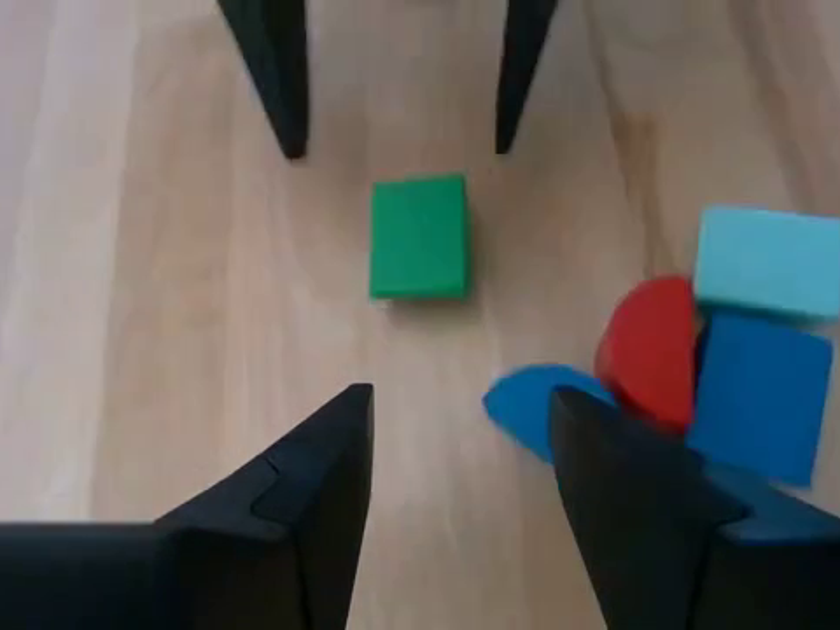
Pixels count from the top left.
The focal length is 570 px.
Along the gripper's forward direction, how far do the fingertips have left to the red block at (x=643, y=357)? 31 mm
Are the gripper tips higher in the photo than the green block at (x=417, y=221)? No
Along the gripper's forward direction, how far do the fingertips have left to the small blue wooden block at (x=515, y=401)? 30 mm
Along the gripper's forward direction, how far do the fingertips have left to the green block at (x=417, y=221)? 75 mm
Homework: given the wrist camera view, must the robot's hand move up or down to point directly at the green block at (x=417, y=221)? Up
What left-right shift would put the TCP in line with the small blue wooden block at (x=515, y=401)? Right 16 mm
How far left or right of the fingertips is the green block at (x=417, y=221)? Left 8 mm
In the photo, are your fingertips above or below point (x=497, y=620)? Above
